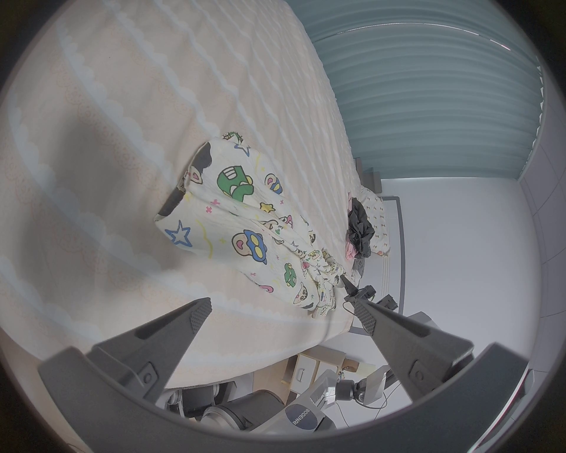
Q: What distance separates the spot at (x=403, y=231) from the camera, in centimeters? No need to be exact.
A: 133
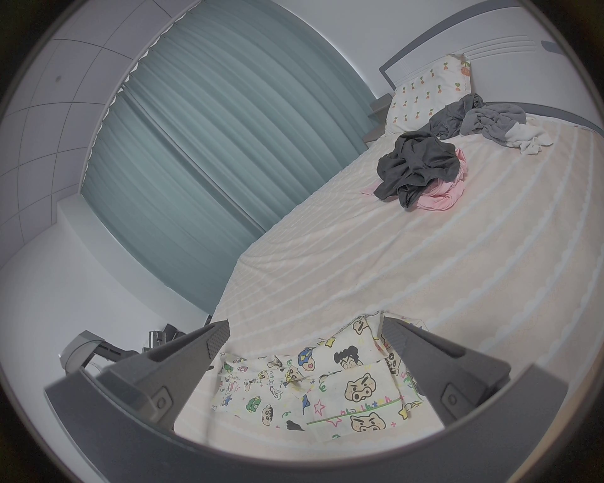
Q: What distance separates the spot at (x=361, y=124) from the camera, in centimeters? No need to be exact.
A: 131
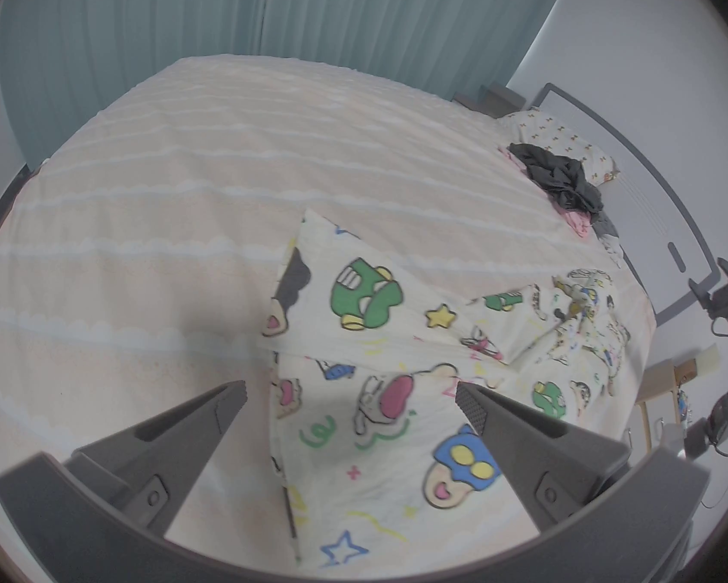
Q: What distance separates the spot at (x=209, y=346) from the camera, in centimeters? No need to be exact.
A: 12
